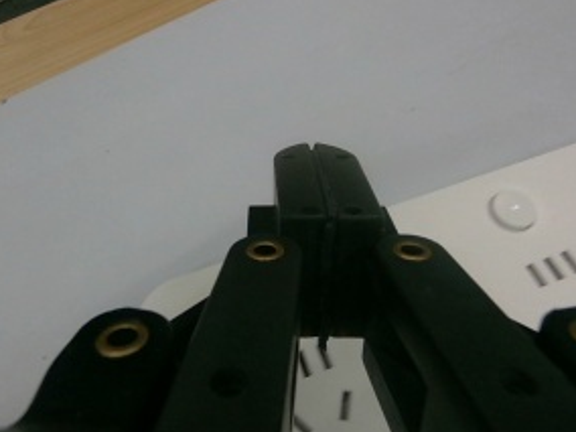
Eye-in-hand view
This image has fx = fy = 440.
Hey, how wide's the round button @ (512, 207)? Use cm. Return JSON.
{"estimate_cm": 1.4}
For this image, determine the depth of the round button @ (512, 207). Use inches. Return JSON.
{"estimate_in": 5.9}
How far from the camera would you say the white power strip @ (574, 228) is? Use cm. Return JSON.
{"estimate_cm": 14.6}
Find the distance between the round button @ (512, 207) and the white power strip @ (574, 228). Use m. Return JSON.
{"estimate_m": 0.021}
